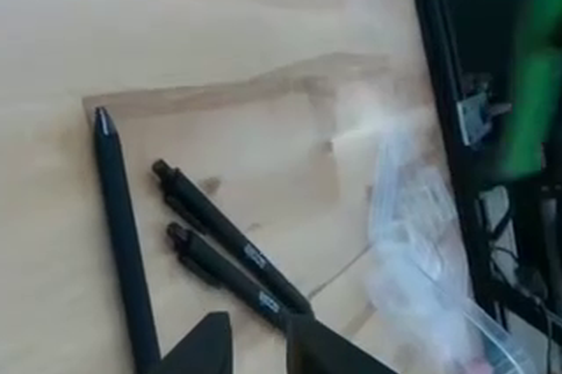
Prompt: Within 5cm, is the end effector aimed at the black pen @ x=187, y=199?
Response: Yep

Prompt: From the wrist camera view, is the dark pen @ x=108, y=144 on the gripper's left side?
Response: Yep

